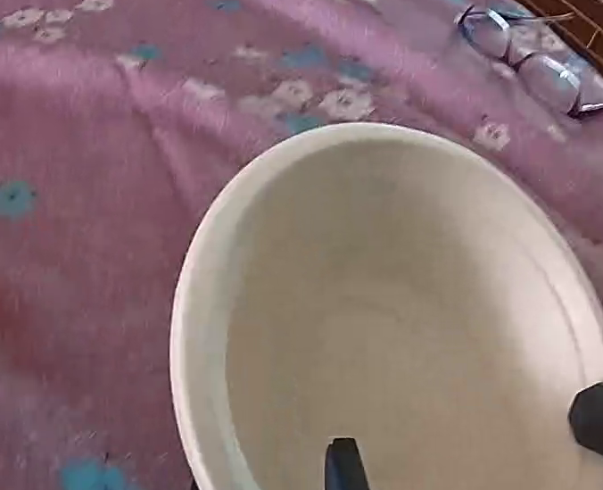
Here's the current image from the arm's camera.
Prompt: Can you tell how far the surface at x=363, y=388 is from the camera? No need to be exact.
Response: 15 centimeters

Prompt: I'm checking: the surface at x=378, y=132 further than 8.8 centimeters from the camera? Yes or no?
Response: yes

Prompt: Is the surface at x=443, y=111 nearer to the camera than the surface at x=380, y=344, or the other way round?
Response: the surface at x=380, y=344

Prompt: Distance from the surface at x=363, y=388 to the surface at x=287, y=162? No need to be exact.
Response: 6 centimeters

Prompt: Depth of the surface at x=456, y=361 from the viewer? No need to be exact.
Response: 16 centimeters

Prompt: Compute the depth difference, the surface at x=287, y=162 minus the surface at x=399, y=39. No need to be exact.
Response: -24 centimeters

